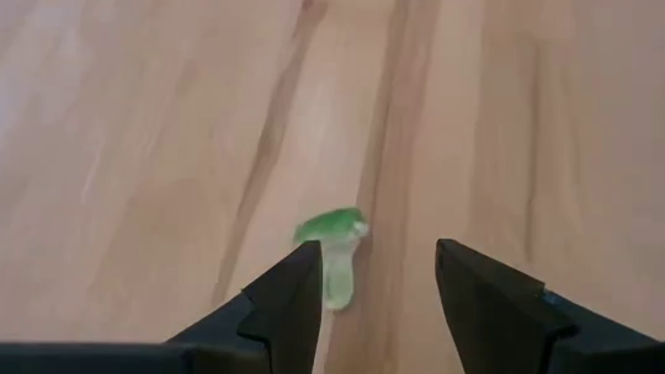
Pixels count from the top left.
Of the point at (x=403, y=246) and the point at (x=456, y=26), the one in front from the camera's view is the point at (x=403, y=246).
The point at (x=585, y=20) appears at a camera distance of 20.9 centimetres.
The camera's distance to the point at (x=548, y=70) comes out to 19.5 centimetres.
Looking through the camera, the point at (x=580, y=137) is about 18.0 centimetres away.
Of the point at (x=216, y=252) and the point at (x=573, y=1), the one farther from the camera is the point at (x=573, y=1).
